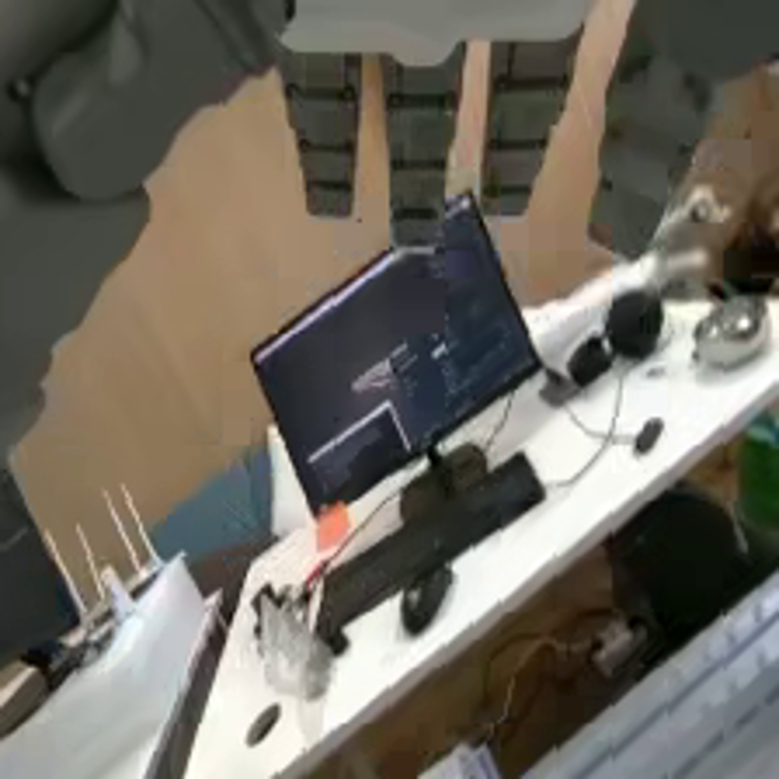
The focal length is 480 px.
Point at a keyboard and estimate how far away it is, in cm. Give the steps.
Pixel: (432, 540)
Edges: (316, 616), (533, 471)
Apparent size = √((533 - 316)² + (616 - 471)²) = 261 px
Real size ≈ 43.8 cm
Depth = focal length · real size / apparent size = 480 · 43.8 / 261 = 80.6 cm
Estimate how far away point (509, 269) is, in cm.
265.9
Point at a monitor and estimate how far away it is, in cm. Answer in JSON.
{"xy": [394, 359], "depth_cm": 100.8}
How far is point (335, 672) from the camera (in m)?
0.73
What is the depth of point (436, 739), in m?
1.55
